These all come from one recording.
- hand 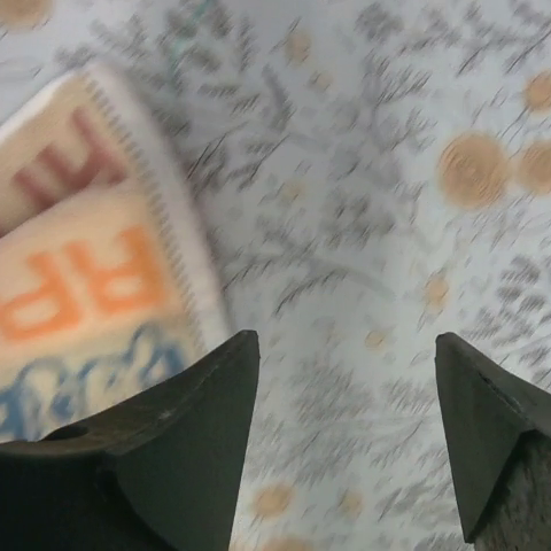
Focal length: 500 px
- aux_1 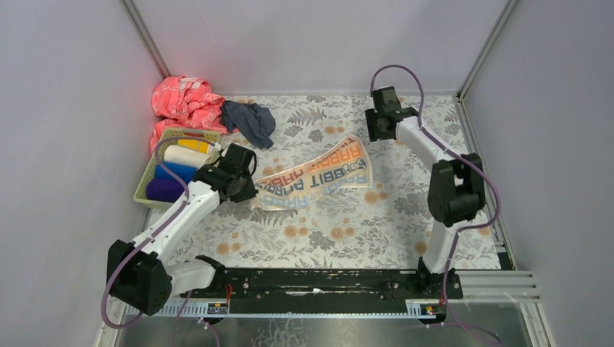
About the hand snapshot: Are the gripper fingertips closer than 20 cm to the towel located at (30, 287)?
yep
